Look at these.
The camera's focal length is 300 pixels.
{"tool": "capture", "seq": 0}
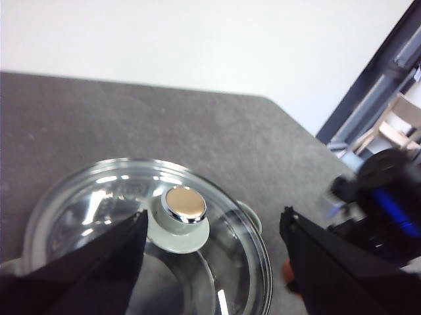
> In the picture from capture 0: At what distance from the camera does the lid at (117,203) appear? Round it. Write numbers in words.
Thirty-six centimetres.
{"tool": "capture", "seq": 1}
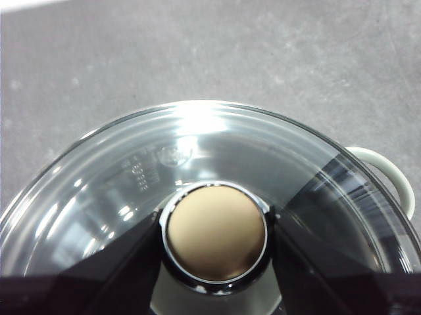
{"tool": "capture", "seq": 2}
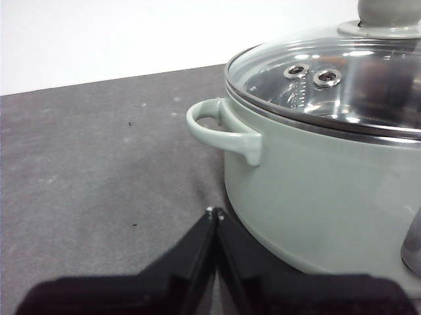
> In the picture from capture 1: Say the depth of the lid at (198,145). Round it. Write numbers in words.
Twenty-three centimetres.
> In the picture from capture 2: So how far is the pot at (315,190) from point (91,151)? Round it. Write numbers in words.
Thirty-five centimetres.
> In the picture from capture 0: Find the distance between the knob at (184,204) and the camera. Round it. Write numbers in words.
Twenty-seven centimetres.
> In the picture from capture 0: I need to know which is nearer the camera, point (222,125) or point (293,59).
Point (222,125).
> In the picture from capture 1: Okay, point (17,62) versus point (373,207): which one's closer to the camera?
Point (373,207).
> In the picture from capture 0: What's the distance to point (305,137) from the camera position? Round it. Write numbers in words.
One hundred three centimetres.
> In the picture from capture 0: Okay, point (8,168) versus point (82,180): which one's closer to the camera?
Point (82,180).
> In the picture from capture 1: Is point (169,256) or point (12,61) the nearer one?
Point (169,256).
